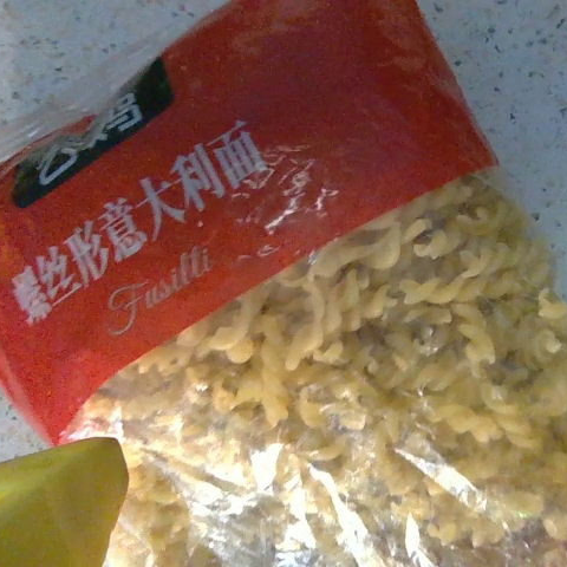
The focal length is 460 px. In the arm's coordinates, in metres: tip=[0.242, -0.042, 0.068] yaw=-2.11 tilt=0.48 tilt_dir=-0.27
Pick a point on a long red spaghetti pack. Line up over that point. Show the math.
Long red spaghetti pack: at (262, 271)
Spot straight below the gripper: (362, 434)
Error right in the image ≈ -0.021 m
Error up in the image ≈ 0.039 m
Image right, in the arm's axes = (cos(yaw), sin(yaw)) = (cos(-2.11), sin(-2.11)) = (-0.513, -0.858)
Image up, in the arm's axes = (-sin(yaw), cos(yaw)) = (0.858, -0.513)
Move = error right × image right + error up × image up = -0.021 × (-0.513, -0.858) + 0.039 × (0.858, -0.513) = (0.044, -0.002) m
New position = tip + move = (0.242, -0.042) + (0.044, -0.002) = (0.286, -0.044) m
Distance to move = √(0.044² + (-0.002)²) = 0.044 m
Lined up to begin with (within 0.02 m)? 0.044 ≥ 0.02, so no
